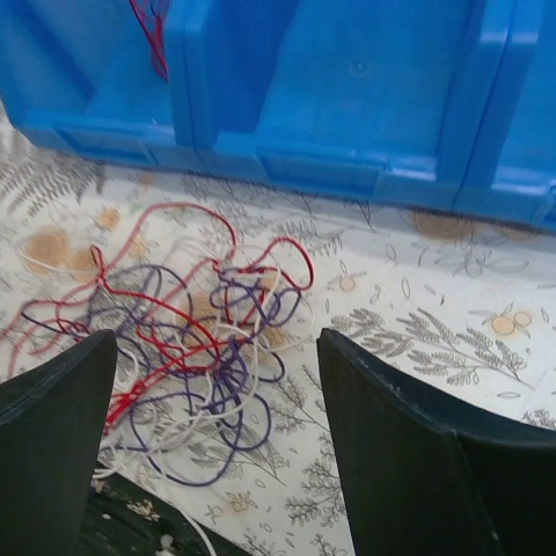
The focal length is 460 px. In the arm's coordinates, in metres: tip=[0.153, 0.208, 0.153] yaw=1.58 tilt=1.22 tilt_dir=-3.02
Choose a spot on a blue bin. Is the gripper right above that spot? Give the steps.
Blue bin: at (411, 99)
Going straight down, the gripper lands at: (284, 388)
Offset right in the picture ≈ 0.097 m
Offset up in the picture ≈ 0.191 m
Picture right, in the arm's axes = (cos(yaw), sin(yaw)) = (cos(1.58), sin(1.58)) = (-0.009, 1.000)
Picture up, in the arm's axes = (-sin(yaw), cos(yaw)) = (-1.000, -0.009)
Move = offset right × picture right + offset up × picture up = 0.097 × (-0.009, 1.000) + 0.191 × (-1.000, -0.009) = (-0.192, 0.095) m
Target = tip + move = (0.153, 0.208) + (-0.192, 0.095) = (-0.039, 0.303) m
Length of the move = √((-0.192)² + 0.095²) = 0.214 m
Lined up (within 0.02 m)? 0.214 ≥ 0.02, so no
